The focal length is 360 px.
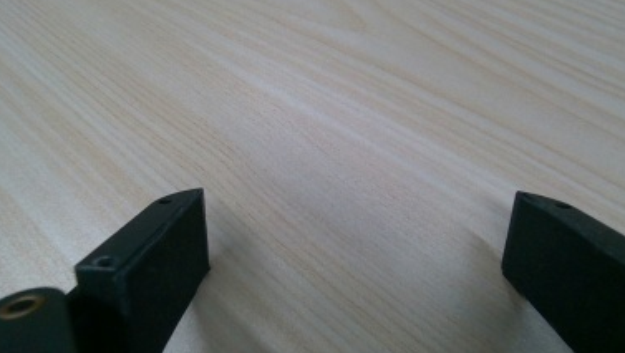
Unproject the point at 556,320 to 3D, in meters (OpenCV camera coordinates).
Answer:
(0.048, 0.029, 0.070)

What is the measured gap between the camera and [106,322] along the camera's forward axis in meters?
0.058

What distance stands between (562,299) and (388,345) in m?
0.040

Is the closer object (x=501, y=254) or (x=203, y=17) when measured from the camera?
(x=501, y=254)

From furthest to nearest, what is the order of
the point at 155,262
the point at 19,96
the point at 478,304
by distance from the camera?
the point at 19,96, the point at 478,304, the point at 155,262

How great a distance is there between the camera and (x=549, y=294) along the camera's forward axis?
72 mm

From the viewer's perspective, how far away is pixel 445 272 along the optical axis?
0.097 meters

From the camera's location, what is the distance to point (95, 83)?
13.5 centimetres

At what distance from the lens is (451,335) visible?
0.089 meters

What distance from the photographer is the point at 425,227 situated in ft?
0.342

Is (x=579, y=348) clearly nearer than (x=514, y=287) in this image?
Yes

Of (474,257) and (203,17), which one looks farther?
(203,17)

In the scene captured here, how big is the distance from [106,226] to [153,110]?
44 mm

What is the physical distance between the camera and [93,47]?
5.69 inches

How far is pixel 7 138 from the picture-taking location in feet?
0.403

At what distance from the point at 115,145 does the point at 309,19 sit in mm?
90

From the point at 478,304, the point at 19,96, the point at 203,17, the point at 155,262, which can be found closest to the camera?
the point at 155,262

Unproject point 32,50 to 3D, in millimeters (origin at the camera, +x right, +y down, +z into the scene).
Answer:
(-110, -50, 144)

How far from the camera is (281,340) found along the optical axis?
8.9 cm

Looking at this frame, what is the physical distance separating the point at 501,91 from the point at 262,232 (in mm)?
99

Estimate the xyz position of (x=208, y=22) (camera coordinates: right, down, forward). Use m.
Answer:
(-0.043, -0.064, 0.151)

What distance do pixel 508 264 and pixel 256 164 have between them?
0.258 ft

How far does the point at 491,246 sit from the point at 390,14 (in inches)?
4.08
